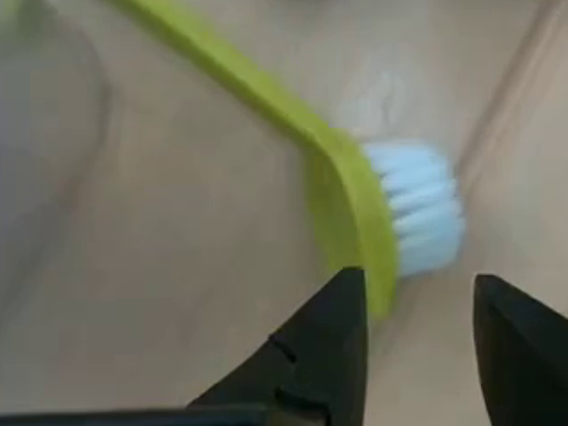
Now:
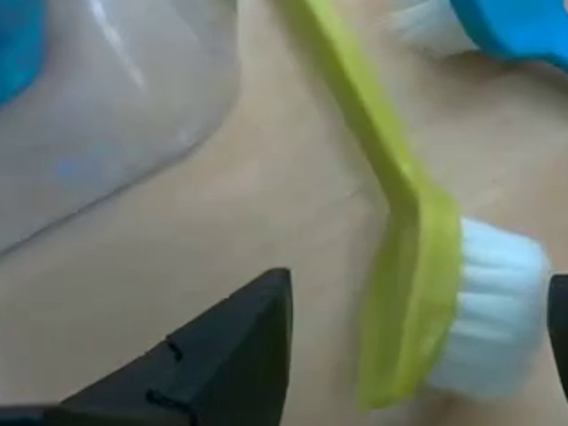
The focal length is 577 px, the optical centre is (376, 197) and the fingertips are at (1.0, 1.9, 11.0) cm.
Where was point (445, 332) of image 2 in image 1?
[396, 252]
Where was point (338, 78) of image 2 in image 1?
[194, 54]
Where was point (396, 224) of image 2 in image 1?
[314, 165]
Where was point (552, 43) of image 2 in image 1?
out of view
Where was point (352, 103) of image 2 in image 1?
[223, 76]
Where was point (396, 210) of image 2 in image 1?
[306, 153]
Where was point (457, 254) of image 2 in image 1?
[381, 192]
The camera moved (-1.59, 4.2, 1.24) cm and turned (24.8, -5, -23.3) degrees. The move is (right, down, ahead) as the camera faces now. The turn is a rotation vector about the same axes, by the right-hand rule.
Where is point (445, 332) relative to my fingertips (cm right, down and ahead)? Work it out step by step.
In image 1: (396, 252)
Lens distortion: small
Corrected for the turn = (396, 252) rotated by (-24.8, 5, 23.3) degrees = (369, 542)
Shift in y = 542 - 332 = 210 px
Pixels from centre = 542 - 197 = 345 px
Depth = (focal length * move down - pixels from centre * move ahead) / shift = (577 * 4.2 - 345 * 1.24) / 210 = (2423.4 - 427.8) / 210 = 1995.6 / 210 = 9.5 cm
Right of the camera = (x - centre x) * depth / focal length = (445 - 376) * 9.5 / 577 = 1.1 cm
Down from the camera = (y - centre y) * depth / focal length = (332 - 197) * 9.5 / 577 = 2.2 cm
From the fingertips = (right, down, depth) - fingertips = (1.1, 2.2, 9.5) - (1.0, 1.9, 11.0) = (0.1, 0.3, -1.5) cm
Between the fingers? yes
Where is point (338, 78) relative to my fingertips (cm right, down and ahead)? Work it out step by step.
In image 1: (194, 54)
Lens distortion: small
Corrected for the turn = (194, 54) rotated by (-24.8, 5, 23.3) degrees = (271, 254)
Shift in y = 254 - 78 = 176 px
Pixels from centre = 254 - 197 = 57 px
Depth = (focal length * move down - pixels from centre * move ahead) / shift = (577 * 4.2 - 57 * 1.24) / 176 = (2423.4 - 70.68) / 176 = 2352.72 / 176 = 13.4 cm
Right of the camera = (x - centre x) * depth / focal length = (338 - 376) * 13.4 / 577 = -0.9 cm
Down from the camera = (y - centre y) * depth / focal length = (78 - 197) * 13.4 / 577 = -2.8 cm
From the fingertips = (right, down, depth) - fingertips = (-0.9, -2.8, 13.4) - (1.0, 1.9, 11.0) = (-1.9, -4.7, 2.4) cm
Between the fingers? no
